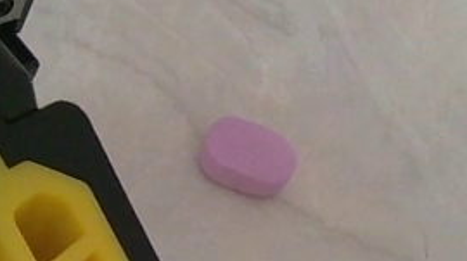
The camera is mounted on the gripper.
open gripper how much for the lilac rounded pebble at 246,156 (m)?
0.057 m

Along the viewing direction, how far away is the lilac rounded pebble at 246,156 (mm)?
414 mm

